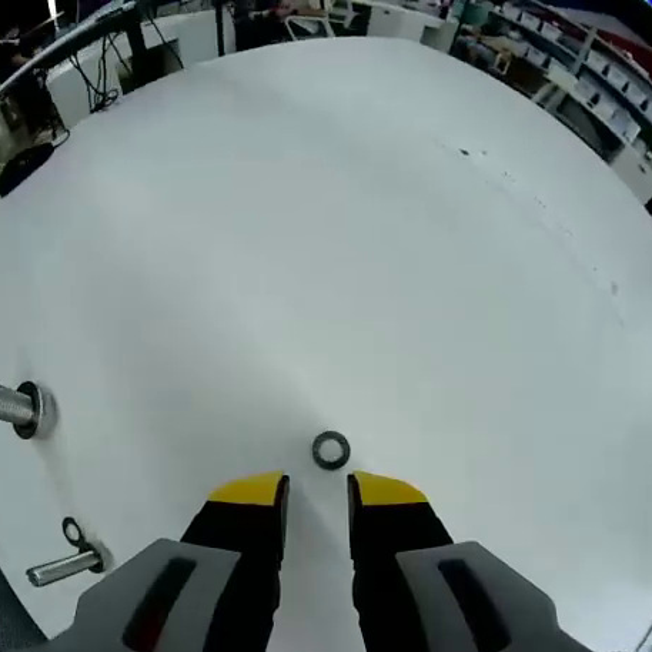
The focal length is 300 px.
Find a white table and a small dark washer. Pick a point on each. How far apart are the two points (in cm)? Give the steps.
White table: at (297, 214), depth ≈ 19.5 cm
Small dark washer: at (330, 451), depth ≈ 14.2 cm
Offset across the image ≈ 14.3 cm
Depth offset = 19.5 − 14.2 = 5.3 cm
Straight-line distance = √(offset across the image² + depth offset²) = √(14.3² + 5.3²) = 15.3 cm
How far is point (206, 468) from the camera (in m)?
0.137
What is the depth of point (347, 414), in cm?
14.9
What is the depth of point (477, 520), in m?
0.128
